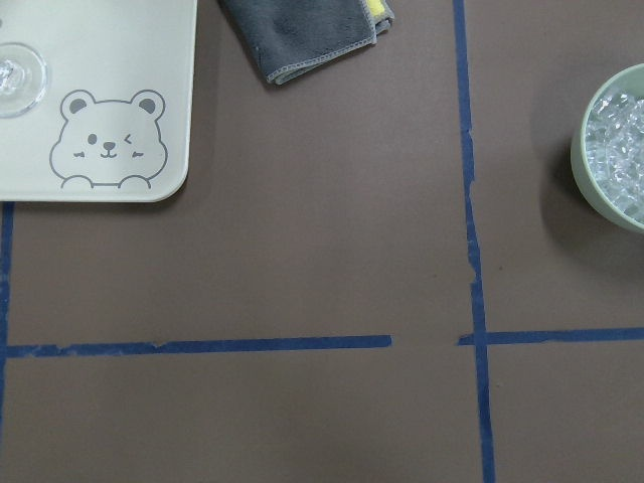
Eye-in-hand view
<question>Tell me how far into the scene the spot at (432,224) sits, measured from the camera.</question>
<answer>Close to 39.3 centimeters.</answer>
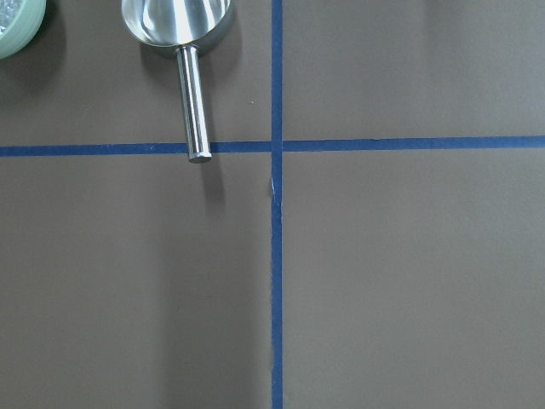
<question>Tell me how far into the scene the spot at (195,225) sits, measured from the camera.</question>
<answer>Close to 36.7 centimeters.</answer>
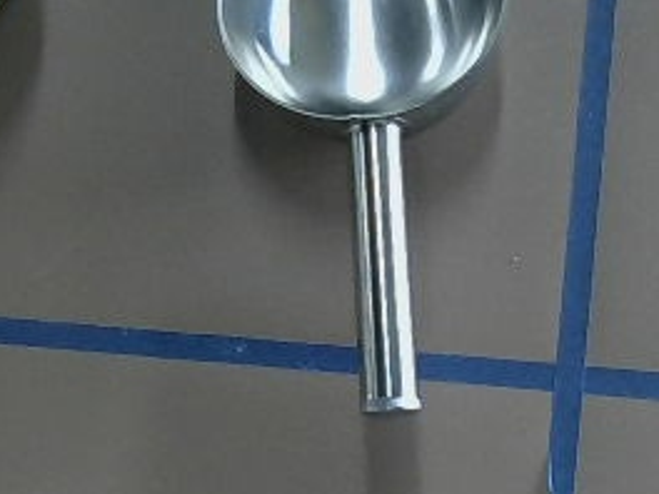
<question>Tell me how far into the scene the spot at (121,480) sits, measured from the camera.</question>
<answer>Close to 41.7 centimeters.</answer>
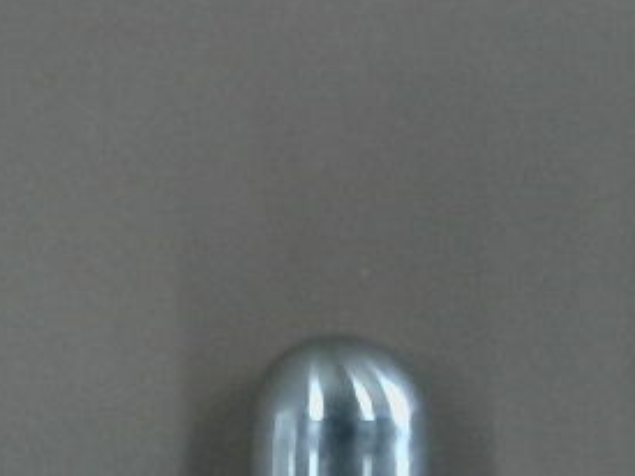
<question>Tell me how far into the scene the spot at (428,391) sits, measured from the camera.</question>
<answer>Close to 16.4 centimeters.</answer>
